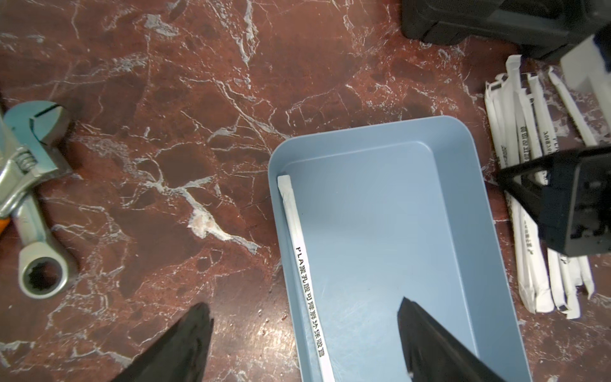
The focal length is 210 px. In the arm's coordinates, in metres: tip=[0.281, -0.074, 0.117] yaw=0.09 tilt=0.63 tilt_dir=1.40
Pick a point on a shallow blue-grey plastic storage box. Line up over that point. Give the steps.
Shallow blue-grey plastic storage box: pixel (397, 224)
Spot straight below the gripper: (286, 270)
Gap right in the image ≈ 0.111 m
Gap up in the image ≈ 0.033 m
Image right, in the arm's axes = (cos(yaw), sin(yaw)) = (cos(0.09), sin(0.09)) = (0.996, 0.090)
Image up, in the arm's axes = (-sin(yaw), cos(yaw)) = (-0.090, 0.996)
Move = gap right × image right + gap up × image up = 0.111 × (0.996, 0.090) + 0.033 × (-0.090, 0.996) = (0.108, 0.043) m
New position = tip + move = (0.281, -0.074) + (0.108, 0.043) = (0.389, -0.031) m
Distance to move = √(0.108² + 0.043²) = 0.116 m
Lined up to begin with (within 0.02 m)? 0.116 ≥ 0.02, so no
